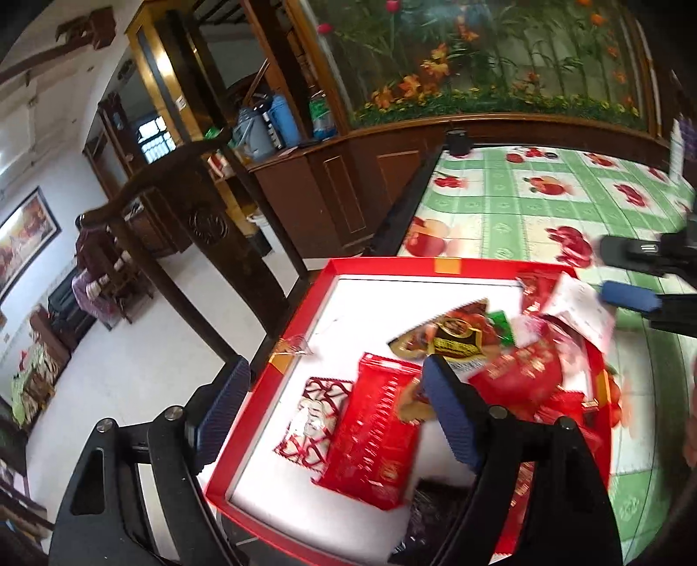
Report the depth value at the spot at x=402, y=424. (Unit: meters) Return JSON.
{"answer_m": 0.150}
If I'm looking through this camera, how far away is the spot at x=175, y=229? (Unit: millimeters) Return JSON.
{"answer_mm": 3108}
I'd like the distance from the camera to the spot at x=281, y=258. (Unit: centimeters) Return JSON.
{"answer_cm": 205.5}
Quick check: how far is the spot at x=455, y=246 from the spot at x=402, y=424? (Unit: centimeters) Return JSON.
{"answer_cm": 23.0}
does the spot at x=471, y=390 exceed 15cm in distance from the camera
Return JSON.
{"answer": false}
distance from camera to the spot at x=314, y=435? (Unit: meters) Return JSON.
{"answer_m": 0.165}
